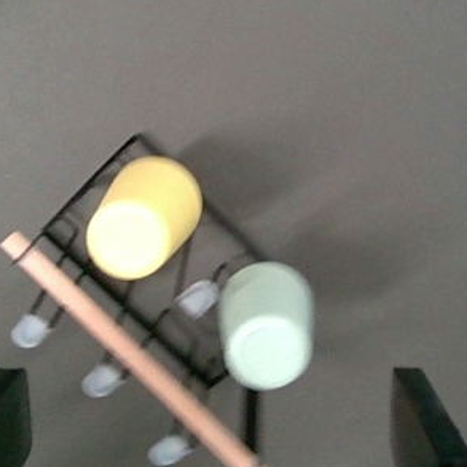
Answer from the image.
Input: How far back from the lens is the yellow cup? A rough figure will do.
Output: approx. 42 cm
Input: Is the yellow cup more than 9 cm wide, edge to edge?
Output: nope
